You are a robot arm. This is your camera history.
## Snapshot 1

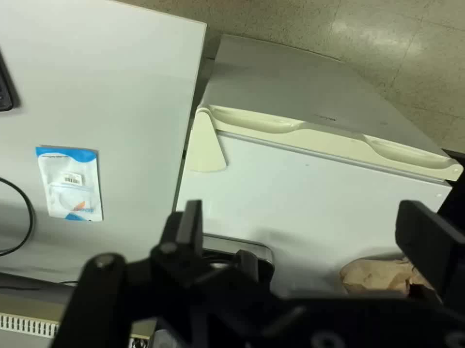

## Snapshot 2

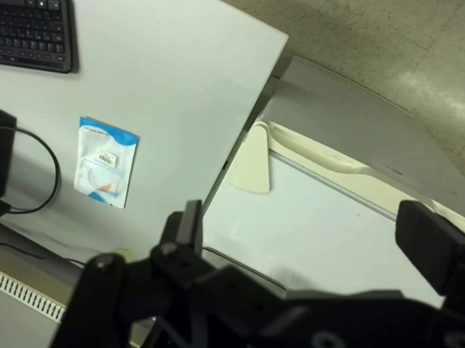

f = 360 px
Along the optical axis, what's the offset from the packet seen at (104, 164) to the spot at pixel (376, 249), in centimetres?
Depth difference is -19.5 centimetres.

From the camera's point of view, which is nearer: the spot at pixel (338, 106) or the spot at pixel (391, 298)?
The spot at pixel (391, 298), it seems.

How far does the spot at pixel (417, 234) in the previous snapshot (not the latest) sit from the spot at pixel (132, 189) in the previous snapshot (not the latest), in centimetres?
About 68.3 centimetres.

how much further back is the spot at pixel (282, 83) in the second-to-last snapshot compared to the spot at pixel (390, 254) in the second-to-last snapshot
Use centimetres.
11.4 centimetres behind.

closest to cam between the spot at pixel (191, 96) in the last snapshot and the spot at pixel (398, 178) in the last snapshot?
Looks like the spot at pixel (398, 178) in the last snapshot.

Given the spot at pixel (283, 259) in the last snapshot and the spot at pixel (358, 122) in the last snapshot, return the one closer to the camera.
The spot at pixel (283, 259) in the last snapshot is the nearer one.

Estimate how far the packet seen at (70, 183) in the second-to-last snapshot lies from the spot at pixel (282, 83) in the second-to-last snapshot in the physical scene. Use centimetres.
Somewhere around 50.8 centimetres.

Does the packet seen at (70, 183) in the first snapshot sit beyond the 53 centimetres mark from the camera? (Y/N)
Y

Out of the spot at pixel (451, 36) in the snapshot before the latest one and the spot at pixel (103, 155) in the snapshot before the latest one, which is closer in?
Going with the spot at pixel (103, 155) in the snapshot before the latest one.

